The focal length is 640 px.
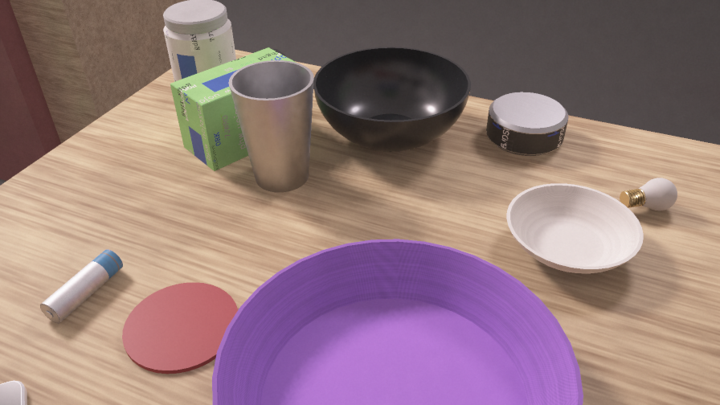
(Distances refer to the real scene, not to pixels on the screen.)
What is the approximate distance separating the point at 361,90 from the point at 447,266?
0.32 m

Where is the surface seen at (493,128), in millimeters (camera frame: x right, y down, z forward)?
(145, -80, 689)

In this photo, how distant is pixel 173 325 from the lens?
501mm

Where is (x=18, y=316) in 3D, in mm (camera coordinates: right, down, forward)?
(-276, 92, 515)

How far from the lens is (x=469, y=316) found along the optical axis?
500mm

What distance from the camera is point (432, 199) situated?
2.059ft

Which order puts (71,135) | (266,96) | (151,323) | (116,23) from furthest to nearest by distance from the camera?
(71,135)
(116,23)
(266,96)
(151,323)

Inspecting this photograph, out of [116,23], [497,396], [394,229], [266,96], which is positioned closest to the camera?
[497,396]

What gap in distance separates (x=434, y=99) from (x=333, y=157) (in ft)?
0.48

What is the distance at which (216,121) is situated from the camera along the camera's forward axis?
64.0cm

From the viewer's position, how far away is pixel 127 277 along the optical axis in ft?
1.80

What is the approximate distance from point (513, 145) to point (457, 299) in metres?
0.24

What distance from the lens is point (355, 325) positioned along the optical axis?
49.8 cm

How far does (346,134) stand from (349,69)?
12.3 cm

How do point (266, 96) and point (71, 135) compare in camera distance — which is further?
point (71, 135)

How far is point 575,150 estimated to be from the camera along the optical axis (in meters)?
0.69

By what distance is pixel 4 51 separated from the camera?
1582 millimetres

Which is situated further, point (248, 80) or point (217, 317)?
point (248, 80)

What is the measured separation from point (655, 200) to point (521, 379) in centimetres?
24.6

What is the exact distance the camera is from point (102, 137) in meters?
0.72

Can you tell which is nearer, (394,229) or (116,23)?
(394,229)

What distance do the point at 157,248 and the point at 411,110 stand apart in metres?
0.34

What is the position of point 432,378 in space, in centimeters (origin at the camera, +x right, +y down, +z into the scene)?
(5.2, 12.7, 45.8)
